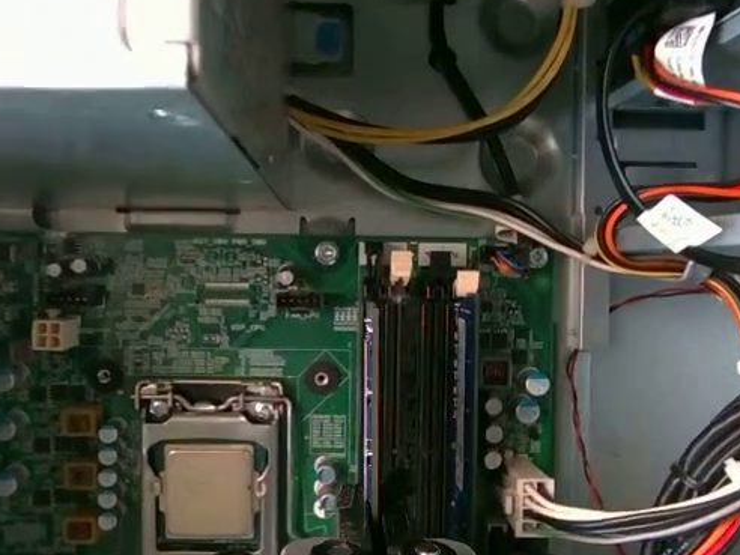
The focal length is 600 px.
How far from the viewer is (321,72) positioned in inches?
8.40

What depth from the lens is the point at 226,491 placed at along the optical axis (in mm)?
198

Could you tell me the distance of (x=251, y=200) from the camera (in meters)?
0.184

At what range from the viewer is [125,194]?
0.168 metres

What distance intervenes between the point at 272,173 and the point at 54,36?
0.088m

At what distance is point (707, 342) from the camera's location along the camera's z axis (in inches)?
9.05

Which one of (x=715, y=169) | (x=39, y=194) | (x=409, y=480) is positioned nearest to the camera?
(x=39, y=194)

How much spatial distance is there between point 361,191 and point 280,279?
0.045 meters

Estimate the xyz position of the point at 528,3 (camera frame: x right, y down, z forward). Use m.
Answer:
(0.057, -0.099, 0.217)

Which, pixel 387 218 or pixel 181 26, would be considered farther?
pixel 387 218

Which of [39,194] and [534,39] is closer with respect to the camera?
[39,194]

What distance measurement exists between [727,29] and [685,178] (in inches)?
3.00

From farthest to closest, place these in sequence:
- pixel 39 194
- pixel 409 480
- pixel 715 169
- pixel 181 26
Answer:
pixel 715 169 > pixel 409 480 > pixel 39 194 > pixel 181 26

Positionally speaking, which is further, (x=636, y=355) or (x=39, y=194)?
(x=636, y=355)

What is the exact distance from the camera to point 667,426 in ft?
0.755

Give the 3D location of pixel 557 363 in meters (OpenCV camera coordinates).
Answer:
(0.067, 0.031, 0.218)

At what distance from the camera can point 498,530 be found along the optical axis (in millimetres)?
201

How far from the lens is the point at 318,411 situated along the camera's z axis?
8.07 inches

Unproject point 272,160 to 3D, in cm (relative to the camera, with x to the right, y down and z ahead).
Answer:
(-2.4, -2.9, 14.7)

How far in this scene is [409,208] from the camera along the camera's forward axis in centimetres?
21.4

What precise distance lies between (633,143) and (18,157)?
0.639 feet

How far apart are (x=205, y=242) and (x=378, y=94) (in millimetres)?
82

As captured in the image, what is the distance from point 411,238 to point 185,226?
0.258 ft
